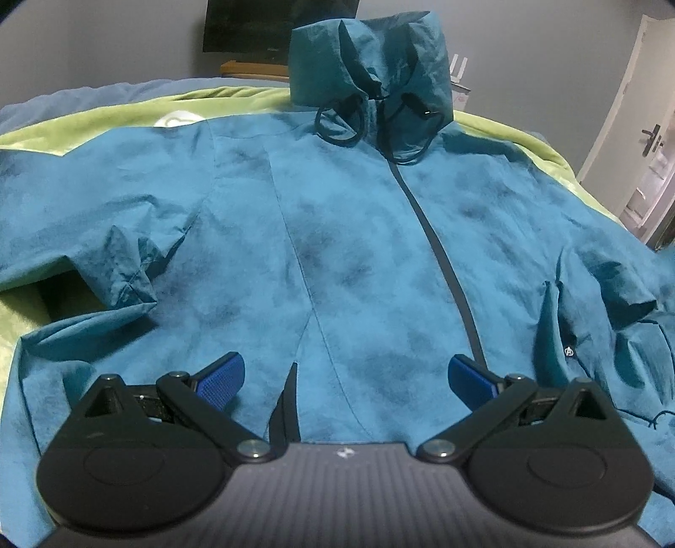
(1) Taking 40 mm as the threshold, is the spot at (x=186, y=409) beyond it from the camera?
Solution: Yes
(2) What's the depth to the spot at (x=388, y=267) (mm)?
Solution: I'd say 271 mm.
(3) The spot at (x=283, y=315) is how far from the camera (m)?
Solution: Somewhere near 0.208 m.
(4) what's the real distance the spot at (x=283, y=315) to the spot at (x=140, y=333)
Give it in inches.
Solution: Estimated: 3.8 in.
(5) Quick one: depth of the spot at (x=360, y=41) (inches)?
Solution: The spot at (x=360, y=41) sits about 16.5 in away.
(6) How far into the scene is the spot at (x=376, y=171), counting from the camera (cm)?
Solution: Close to 40.4 cm.
